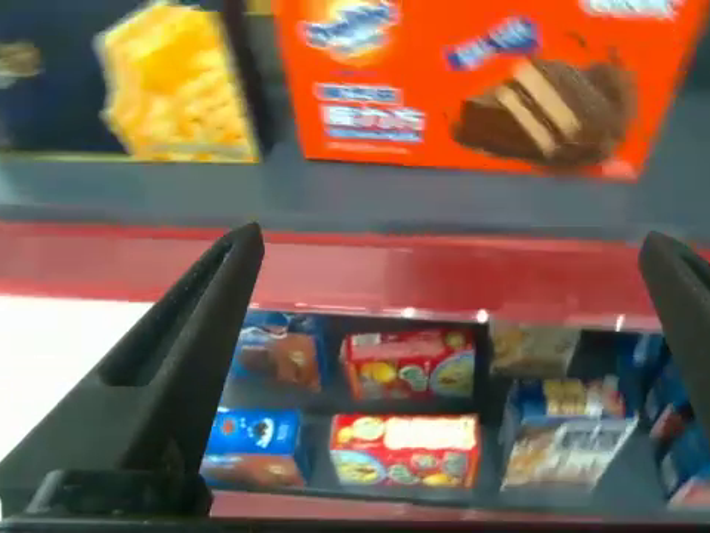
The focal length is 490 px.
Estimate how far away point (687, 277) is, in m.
0.103
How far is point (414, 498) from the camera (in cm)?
49.2
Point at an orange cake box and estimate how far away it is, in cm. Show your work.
Pixel: (525, 86)
Edges: (290, 90), (676, 90)
Size in the image = 676 - 290 = 386 px
True size ≈ 16.8 cm
Distance from the camera = focal length * true size / size in the image = 490 * 16.8 / 386 = 21.3 cm
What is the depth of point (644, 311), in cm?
21.5
